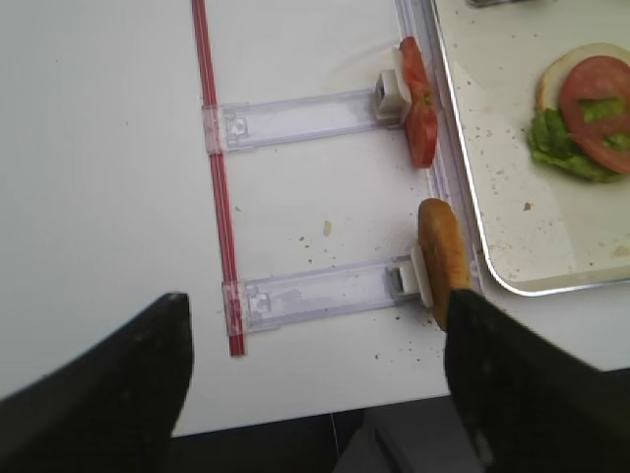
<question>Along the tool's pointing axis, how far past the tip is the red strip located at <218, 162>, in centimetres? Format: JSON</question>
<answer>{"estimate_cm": 26.2}</answer>
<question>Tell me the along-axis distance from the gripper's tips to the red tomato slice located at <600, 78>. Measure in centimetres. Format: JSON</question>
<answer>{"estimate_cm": 26.4}</answer>
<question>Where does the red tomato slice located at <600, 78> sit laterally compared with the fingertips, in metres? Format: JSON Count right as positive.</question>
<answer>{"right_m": 0.211}</answer>
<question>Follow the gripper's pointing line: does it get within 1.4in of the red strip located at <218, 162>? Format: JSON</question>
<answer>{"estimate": false}</answer>
